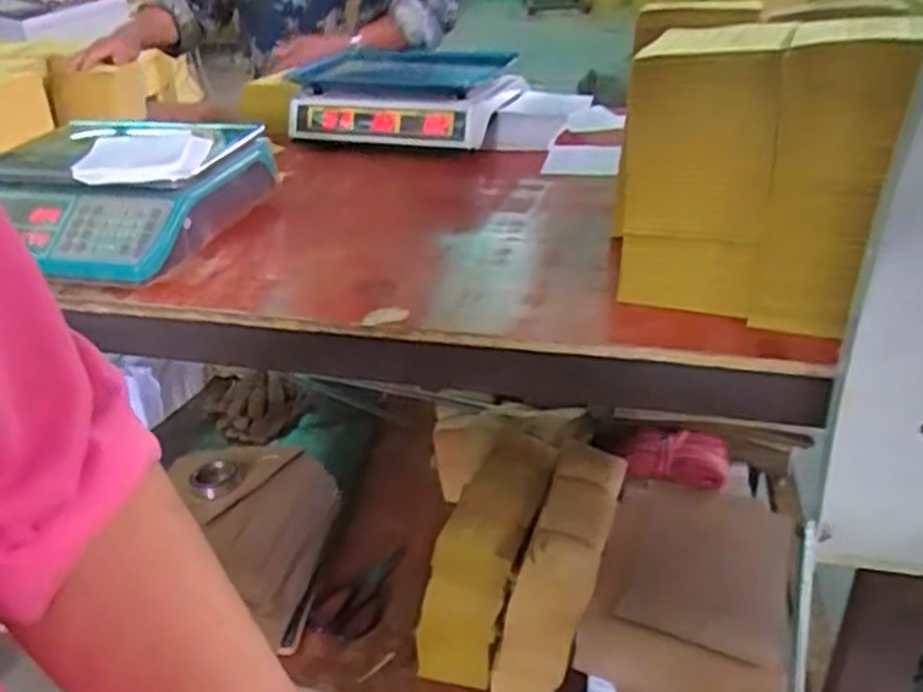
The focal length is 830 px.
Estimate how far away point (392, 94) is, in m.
1.258
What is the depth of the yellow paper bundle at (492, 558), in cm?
109.6
